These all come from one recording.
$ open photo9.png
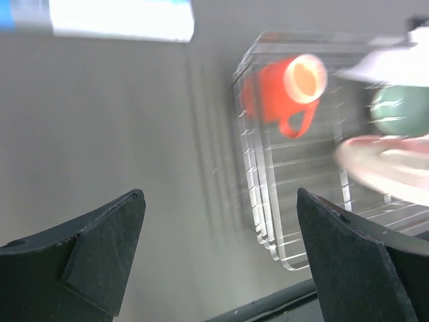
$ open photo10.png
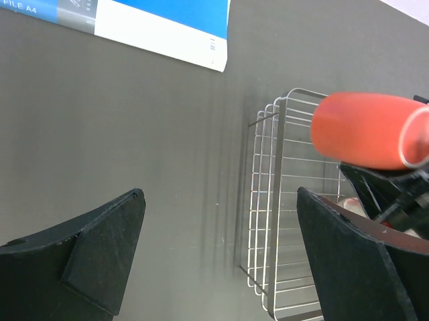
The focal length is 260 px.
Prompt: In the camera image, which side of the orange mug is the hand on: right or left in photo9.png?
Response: left

